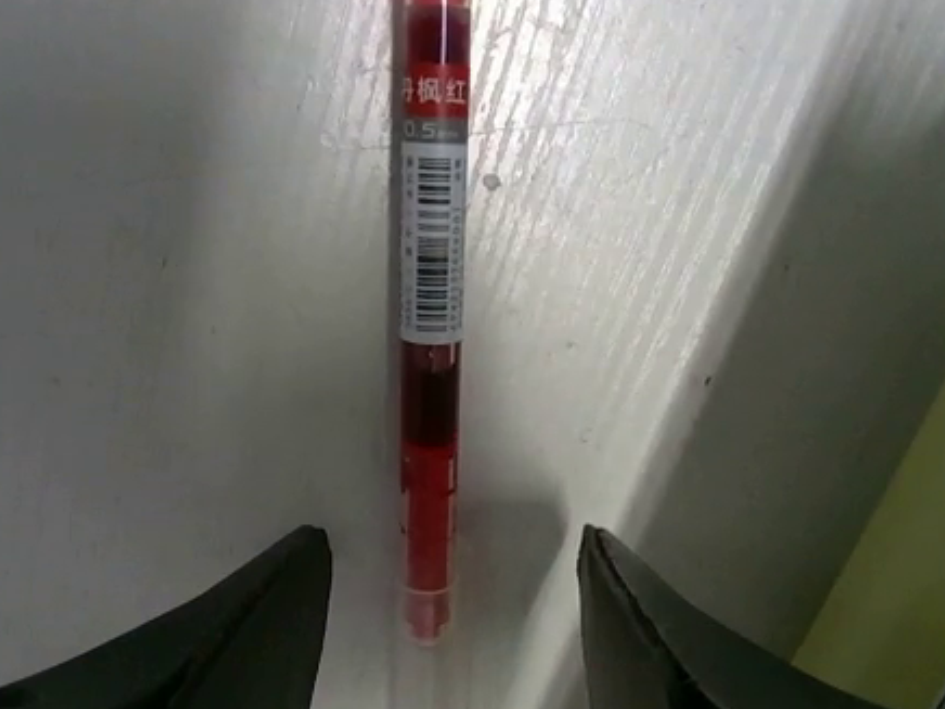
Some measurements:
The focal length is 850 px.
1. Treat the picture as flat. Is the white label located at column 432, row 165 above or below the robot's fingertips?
In the picture, the white label located at column 432, row 165 is above the robot's fingertips.
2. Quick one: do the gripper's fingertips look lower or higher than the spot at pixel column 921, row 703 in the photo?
In the photo, the gripper's fingertips appear higher than the spot at pixel column 921, row 703.
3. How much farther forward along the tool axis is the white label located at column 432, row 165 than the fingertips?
Still 2.7 cm.
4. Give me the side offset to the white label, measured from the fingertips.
Roughly 0.2 cm left for the white label.
